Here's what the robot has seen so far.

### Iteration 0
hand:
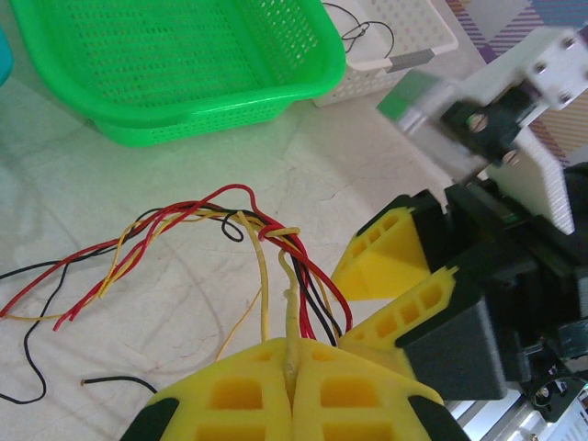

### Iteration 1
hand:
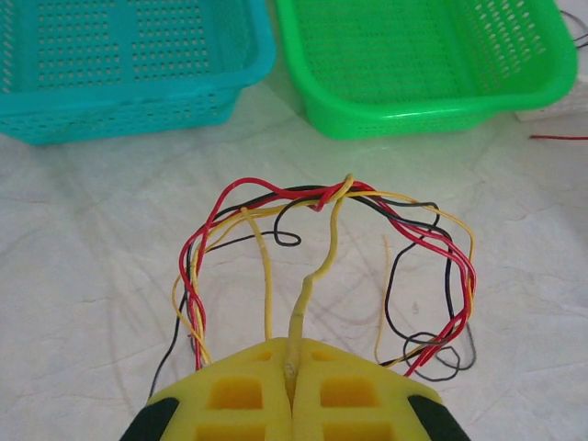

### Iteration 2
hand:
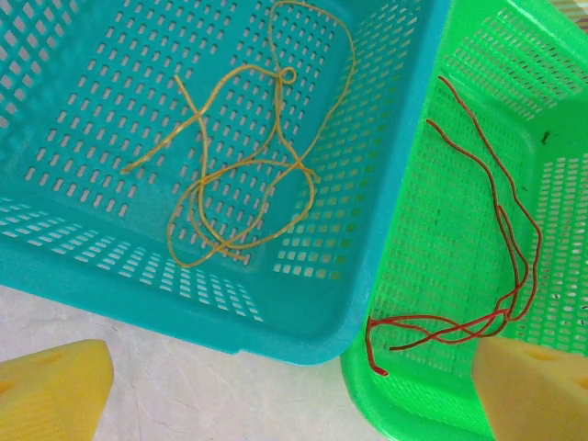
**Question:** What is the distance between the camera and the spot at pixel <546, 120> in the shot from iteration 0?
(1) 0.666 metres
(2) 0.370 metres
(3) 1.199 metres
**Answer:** (1) 0.666 metres

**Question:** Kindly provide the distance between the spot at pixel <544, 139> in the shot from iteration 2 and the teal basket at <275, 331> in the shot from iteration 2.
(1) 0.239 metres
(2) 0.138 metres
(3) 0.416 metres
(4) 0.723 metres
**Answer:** (3) 0.416 metres

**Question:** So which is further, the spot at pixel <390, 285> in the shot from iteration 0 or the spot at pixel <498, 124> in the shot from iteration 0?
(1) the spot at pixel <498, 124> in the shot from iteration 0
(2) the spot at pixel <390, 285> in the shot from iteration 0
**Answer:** (2) the spot at pixel <390, 285> in the shot from iteration 0

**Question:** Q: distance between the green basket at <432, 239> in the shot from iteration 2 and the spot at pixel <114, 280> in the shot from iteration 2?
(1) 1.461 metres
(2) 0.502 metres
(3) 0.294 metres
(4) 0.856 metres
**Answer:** (3) 0.294 metres

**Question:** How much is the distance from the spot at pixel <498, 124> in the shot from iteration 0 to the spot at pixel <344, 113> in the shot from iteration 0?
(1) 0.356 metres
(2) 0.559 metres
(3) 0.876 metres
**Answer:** (1) 0.356 metres

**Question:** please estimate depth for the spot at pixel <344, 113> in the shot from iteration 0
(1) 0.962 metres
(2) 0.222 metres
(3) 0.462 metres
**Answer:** (3) 0.462 metres

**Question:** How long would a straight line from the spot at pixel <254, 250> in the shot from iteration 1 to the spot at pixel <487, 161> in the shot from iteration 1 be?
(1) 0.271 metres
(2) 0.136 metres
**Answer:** (1) 0.271 metres

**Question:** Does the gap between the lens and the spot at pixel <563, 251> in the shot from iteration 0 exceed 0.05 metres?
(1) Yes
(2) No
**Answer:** (1) Yes

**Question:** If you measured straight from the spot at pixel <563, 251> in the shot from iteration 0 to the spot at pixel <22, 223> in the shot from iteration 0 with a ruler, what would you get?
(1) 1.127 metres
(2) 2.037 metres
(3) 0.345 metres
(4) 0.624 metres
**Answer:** (3) 0.345 metres

